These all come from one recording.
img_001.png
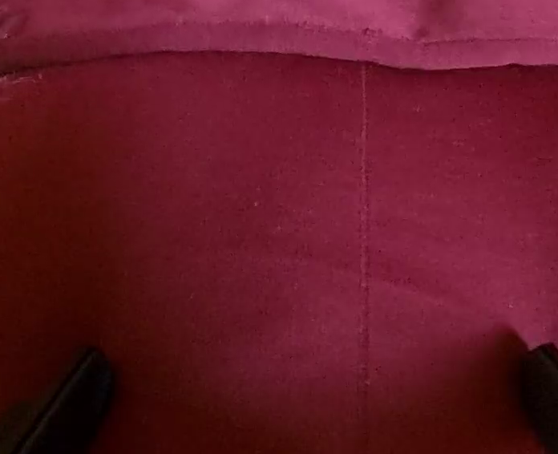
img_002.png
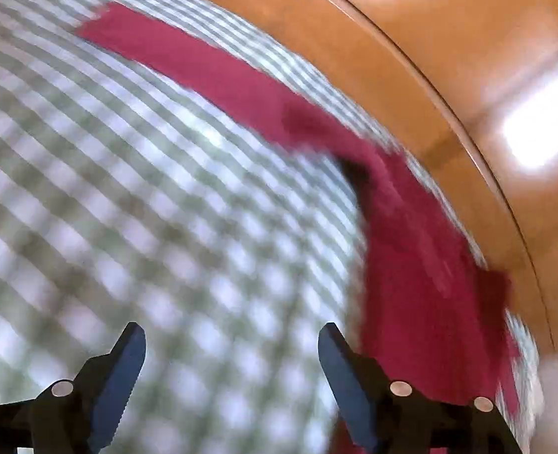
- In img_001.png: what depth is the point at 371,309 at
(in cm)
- 11.1 centimetres
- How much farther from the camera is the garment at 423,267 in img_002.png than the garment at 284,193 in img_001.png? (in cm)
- 22.4 centimetres
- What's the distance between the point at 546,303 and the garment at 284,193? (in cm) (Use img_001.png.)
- 7.4 centimetres
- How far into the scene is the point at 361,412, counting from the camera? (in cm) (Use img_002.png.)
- 7.3 centimetres
